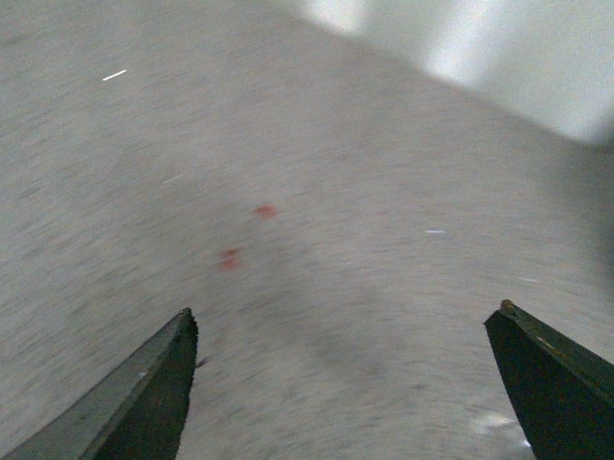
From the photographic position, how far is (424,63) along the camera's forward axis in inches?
18.21

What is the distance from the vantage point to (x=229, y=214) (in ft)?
0.830

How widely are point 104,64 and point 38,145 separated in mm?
101

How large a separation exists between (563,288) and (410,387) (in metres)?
0.158

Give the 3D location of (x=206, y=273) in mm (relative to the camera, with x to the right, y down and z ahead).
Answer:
(-56, 24, 223)

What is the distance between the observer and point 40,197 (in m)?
0.225

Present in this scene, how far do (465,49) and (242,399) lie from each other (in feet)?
1.362

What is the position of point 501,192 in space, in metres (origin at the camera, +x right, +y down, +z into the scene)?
(0.168, -0.032, 0.347)

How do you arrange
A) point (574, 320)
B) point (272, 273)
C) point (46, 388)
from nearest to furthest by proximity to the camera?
1. point (46, 388)
2. point (272, 273)
3. point (574, 320)

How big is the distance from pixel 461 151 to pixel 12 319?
35.5 cm

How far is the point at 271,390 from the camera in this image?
0.632 feet

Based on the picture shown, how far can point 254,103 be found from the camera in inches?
13.13

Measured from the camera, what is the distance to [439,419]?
0.673ft

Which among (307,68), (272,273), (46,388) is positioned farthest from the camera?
(307,68)

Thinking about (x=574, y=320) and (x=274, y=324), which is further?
(x=574, y=320)

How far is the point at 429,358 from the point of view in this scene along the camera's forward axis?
0.741 feet

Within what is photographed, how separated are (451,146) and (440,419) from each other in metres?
0.251

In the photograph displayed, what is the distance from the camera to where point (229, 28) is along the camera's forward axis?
15.80 inches

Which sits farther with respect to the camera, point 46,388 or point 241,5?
point 241,5

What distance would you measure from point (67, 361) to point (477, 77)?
45.7 cm

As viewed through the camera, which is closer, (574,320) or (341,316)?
(341,316)

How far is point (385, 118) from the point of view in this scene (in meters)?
0.373

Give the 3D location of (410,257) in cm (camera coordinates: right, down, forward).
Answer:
(6.9, 1.8, 27.1)
